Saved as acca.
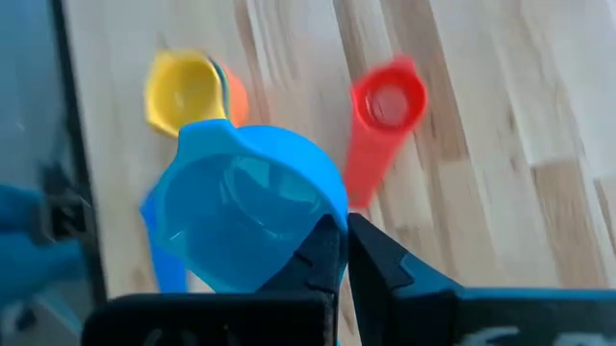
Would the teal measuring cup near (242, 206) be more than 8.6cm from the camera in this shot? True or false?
True

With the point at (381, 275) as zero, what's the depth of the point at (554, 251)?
Looks like 19.9cm.

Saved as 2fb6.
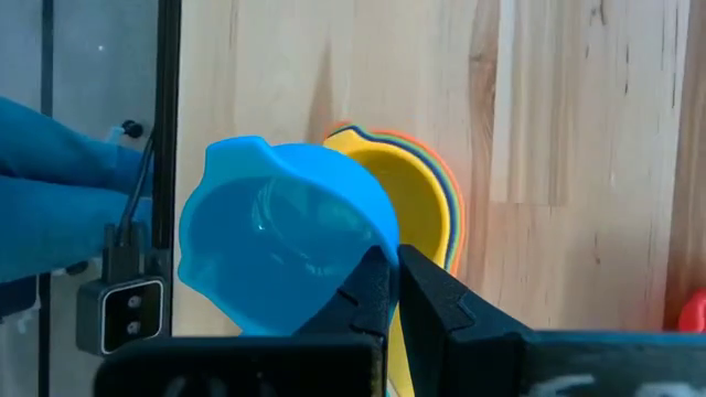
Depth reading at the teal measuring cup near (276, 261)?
Depth: 12.9cm.

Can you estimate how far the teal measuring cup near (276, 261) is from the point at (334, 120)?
Estimated: 13.0cm.

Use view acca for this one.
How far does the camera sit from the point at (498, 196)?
Its depth is about 27.3cm.

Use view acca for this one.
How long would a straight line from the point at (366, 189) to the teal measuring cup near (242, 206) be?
About 16.9cm apart.

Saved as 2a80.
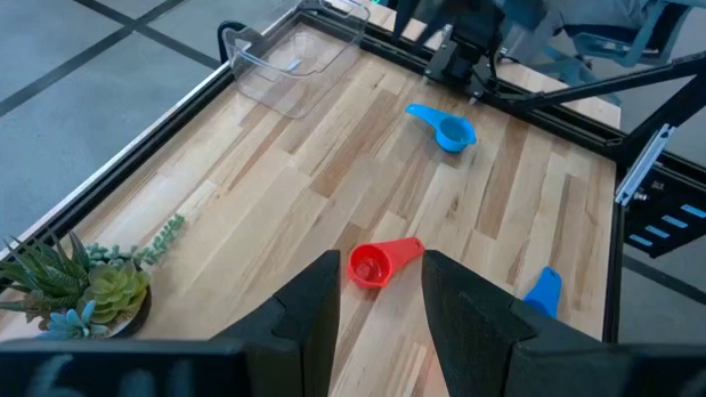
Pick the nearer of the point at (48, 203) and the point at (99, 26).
The point at (48, 203) is the nearer one.

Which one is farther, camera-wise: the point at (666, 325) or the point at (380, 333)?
The point at (666, 325) is the more distant one.

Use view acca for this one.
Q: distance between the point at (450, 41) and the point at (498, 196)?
That's roughly 14.7cm.

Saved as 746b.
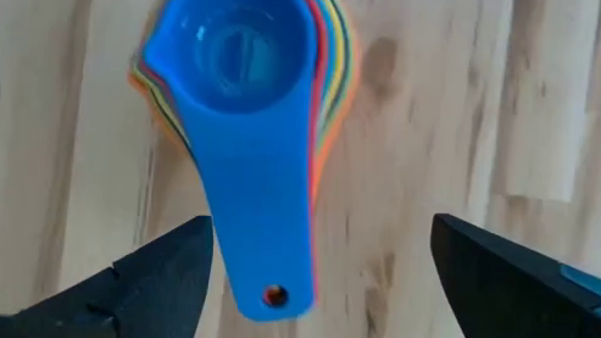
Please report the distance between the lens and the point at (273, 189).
Estimated at 13.9cm.

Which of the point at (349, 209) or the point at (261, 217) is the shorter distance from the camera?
The point at (261, 217) is nearer.

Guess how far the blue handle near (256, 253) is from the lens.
Estimated at 14.5cm.

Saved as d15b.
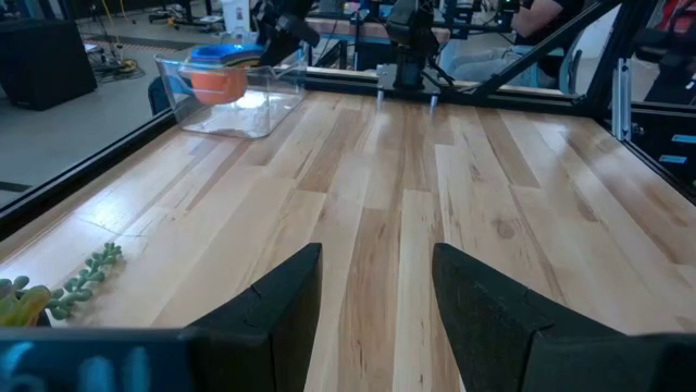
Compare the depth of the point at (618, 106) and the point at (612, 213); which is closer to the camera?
The point at (612, 213) is closer.

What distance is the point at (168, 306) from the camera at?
Roughly 27.2cm.

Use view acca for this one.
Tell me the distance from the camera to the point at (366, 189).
About 28.2cm from the camera.

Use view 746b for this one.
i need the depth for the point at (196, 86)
Maybe 13.9cm.

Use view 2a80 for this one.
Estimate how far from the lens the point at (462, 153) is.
I'd estimate 68.2cm.

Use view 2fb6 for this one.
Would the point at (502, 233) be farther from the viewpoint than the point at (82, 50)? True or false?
False

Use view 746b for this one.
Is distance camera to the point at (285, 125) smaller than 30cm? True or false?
True

